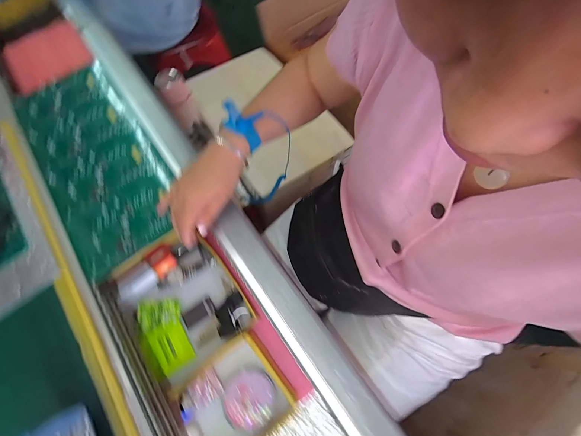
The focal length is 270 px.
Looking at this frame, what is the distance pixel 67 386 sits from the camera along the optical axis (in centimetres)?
34.9

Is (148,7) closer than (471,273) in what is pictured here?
No

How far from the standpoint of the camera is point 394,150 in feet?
0.86

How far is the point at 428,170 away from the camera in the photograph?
0.25 metres

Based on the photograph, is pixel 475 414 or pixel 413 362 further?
pixel 475 414

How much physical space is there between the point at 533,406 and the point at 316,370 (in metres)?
0.60

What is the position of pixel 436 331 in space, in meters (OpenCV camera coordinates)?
(0.216, 0.168, 0.407)

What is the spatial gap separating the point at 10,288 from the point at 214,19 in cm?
106.5

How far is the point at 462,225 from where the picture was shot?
24.4 centimetres

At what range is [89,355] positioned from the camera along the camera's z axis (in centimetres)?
31.7

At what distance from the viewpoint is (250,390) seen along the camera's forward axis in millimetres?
370

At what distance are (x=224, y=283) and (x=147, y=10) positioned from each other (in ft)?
2.94

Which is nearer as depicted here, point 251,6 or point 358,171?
point 358,171

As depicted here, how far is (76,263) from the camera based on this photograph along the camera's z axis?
1.230 ft

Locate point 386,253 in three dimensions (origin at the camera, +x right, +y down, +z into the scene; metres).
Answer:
(0.116, 0.043, 0.332)

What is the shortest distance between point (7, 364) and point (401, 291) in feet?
1.66

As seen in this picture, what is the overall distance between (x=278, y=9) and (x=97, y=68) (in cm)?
82.0

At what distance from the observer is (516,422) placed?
1.868 feet

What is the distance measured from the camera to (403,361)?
1.457 feet

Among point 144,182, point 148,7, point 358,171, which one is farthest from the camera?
point 148,7

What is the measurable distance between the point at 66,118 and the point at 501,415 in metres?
1.07

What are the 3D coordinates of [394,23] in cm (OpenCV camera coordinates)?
(8.5, -16.0, 22.6)

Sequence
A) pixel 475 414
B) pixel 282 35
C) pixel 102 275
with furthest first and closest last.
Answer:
pixel 282 35 > pixel 475 414 > pixel 102 275
